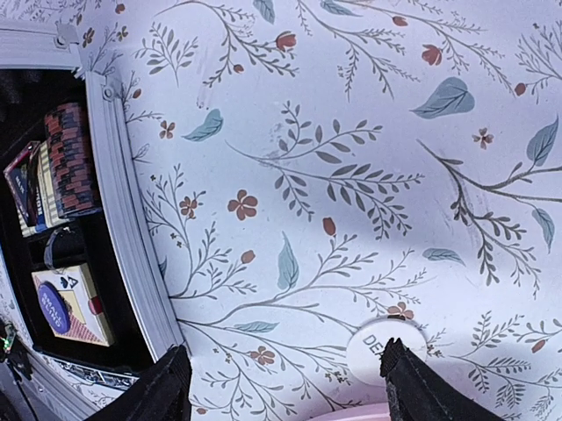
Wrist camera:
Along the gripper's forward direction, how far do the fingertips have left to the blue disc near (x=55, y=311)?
Around 0.075 metres forward.
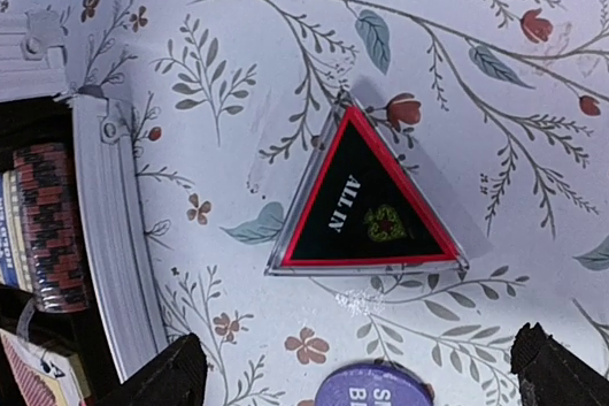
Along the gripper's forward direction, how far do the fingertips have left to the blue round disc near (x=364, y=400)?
Around 0.015 metres forward.
